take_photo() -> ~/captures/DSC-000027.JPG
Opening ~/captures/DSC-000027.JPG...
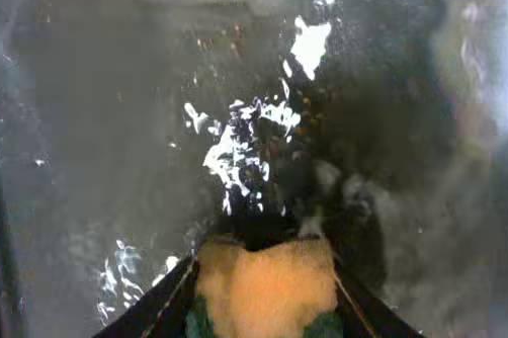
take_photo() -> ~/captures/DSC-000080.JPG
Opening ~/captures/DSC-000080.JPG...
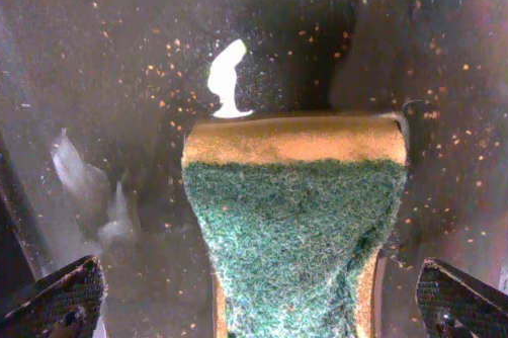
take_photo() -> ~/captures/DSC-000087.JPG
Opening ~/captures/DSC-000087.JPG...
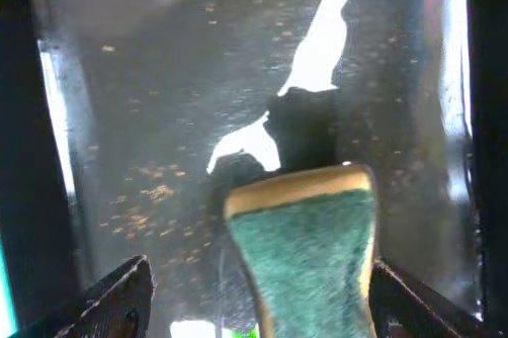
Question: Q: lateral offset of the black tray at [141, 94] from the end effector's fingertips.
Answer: Maybe 5.0 centimeters to the left.

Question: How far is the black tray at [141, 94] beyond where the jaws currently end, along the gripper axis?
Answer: Around 6.5 centimeters forward.

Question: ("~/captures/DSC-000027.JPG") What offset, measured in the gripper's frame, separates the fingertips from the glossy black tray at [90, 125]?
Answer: The glossy black tray at [90, 125] is 5.3 centimeters to the left, 3.7 centimeters up and 2.4 centimeters forward.

